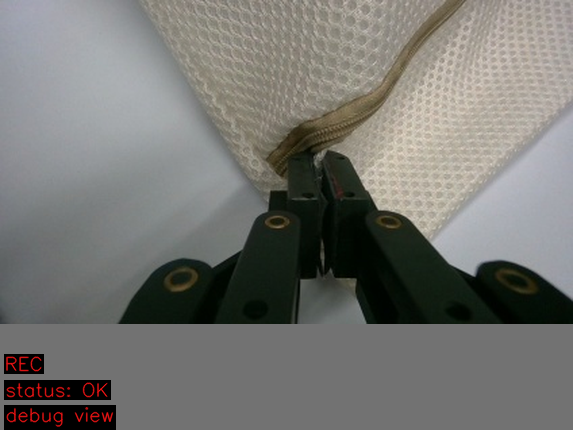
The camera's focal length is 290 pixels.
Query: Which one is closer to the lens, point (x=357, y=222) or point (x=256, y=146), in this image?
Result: Closer: point (x=357, y=222)
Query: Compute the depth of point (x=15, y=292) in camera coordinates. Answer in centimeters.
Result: About 9.6 centimetres.
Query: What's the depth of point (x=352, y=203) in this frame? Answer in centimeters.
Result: About 7.5 centimetres from the camera.
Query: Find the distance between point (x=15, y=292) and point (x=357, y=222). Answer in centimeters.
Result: I get 11.2 centimetres.
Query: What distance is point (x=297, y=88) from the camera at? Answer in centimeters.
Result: I'd estimate 10.7 centimetres.
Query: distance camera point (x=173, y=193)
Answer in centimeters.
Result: Somewhere near 11.4 centimetres.
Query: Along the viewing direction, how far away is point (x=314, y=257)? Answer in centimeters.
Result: 7.9 centimetres.
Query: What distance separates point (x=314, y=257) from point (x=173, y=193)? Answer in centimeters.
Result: 6.3 centimetres
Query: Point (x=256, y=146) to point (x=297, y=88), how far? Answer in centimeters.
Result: About 2.7 centimetres apart.
